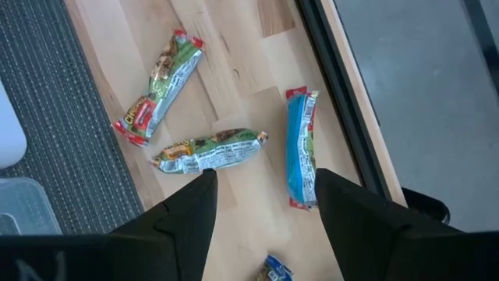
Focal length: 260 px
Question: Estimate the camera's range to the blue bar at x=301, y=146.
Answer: 26.7 centimetres

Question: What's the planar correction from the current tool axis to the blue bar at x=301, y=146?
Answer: 4.4 centimetres to the right, 4.5 centimetres down

